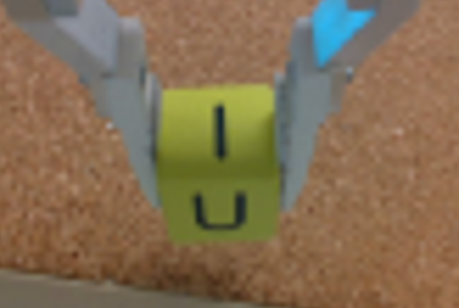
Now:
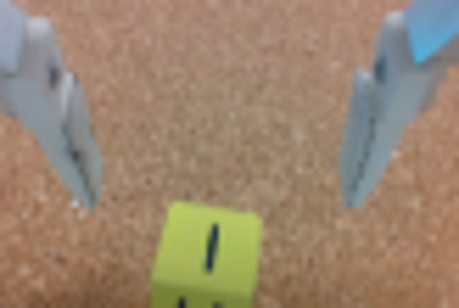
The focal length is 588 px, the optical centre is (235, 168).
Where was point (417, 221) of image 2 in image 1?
[408, 189]
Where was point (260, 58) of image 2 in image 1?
[288, 26]
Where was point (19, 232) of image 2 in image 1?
[61, 145]
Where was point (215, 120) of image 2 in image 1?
[241, 75]
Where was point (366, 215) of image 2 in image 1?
[365, 178]
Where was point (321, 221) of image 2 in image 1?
[325, 176]
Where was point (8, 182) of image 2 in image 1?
[53, 100]
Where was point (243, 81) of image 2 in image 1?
[270, 44]
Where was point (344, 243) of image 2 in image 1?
[342, 198]
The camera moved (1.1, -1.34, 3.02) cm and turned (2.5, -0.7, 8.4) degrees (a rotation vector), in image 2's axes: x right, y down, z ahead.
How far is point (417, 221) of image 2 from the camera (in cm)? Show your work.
Same point in image 1: (408, 189)
Lens distortion: small
Without the rotation = (408, 189) rotated by (-2.5, 0.7, -8.4) degrees = (419, 189)
Disparity in y = 189 − 221 = -32 px
Pixels from centre = 189 − 168 = 21 px
Depth = (focal length × move down − pixels from centre × move ahead) ÷ disparity = (588 × (-1.34) − 21 × 3.02) ÷ (-32) = (-787.92 − 63.42) ÷ (-32) = -851.34 ÷ (-32) = 26.6 cm
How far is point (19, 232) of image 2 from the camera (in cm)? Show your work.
Same point in image 1: (61, 145)
Lens distortion: small
Without the rotation = (61, 145) rotated by (-2.5, 0.7, -8.4) degrees = (69, 196)
Disparity in x = 69 − 19 = 50 px
Pixels from centre = 69 − 235 = -166 px
Depth = (focal length × move right − pixels from centre × move ahead) ÷ disparity = (588 × 1.1 − (-166) × 3.02) ÷ 50 = (646.8 − (-501.32)) ÷ 50 = 1148.12 ÷ 50 = 23.0 cm
